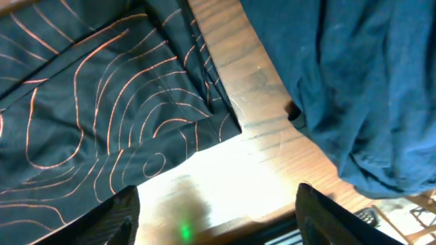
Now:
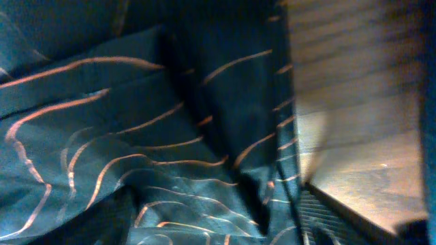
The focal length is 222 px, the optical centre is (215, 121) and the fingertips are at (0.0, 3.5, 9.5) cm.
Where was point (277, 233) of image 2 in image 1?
[222, 121]
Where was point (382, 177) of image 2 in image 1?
[262, 75]
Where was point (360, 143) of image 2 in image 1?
[242, 57]
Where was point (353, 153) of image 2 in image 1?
[241, 63]
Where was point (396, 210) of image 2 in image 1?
[280, 96]
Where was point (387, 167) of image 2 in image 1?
[261, 68]
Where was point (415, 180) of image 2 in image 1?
[277, 73]
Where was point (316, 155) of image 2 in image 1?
[224, 69]
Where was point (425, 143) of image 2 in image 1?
[269, 50]
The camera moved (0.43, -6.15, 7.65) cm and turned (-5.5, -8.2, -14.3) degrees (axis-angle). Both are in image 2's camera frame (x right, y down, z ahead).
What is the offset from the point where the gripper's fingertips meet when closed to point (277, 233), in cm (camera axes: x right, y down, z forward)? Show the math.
Match in image 1: (222, 121)
Lens distortion: small
Without the rotation = (222, 121) rotated by (5.5, 8.2, 14.3) degrees = (256, 105)
Disparity in y = 105 - 233 = -128 px
Pixels from centre = 105 - 121 = -16 px
Depth = (focal length × move down - pixels from centre × move ahead) / disparity = (222 × (-6.15) - (-16) × 7.65) / (-128) = (-1365.3 - (-122.4)) / (-128) = -1242.9 / (-128) = 9.7 cm
Right of the camera = (x - centre x) × depth / focal length = (277 - 215) × 9.7 / 222 = 2.7 cm
Down from the camera = (y - centre y) × depth / focal length = (233 - 121) × 9.7 / 222 = 4.9 cm
From the fingertips = (right, down, depth) - fingertips = (2.7, 4.9, 9.7) - (0.0, 3.5, 9.5) = (2.7, 1.4, 0.2) cm
Between the fingers? maybe
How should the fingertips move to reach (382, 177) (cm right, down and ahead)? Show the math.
Match in image 1: (262, 75)
Lens distortion: small
Without the rotation = (262, 75) rotated by (5.5, 8.2, 14.3) degrees = (311, 68)
Disparity in y = 68 - 177 = -109 px
Pixels from centre = 68 - 121 = -53 px
Depth = (focal length × move down - pixels from centre × move ahead) / disparity = (222 × (-6.15) - (-53) × 7.65) / (-109) = (-1365.3 - (-405.45)) / (-109) = -959.85 / (-109) = 8.8 cm
Right of the camera = (x - centre x) × depth / focal length = (382 - 215) × 8.8 / 222 = 6.6 cm
Down from the camera = (y - centre y) × depth / focal length = (177 - 121) × 8.8 / 222 = 2.2 cm
From the fingertips = (right, down, depth) - fingertips = (6.6, 2.2, 8.8) - (0.0, 3.5, 9.5) = (6.6, -1.3, -0.7) cm
Between the fingers? no
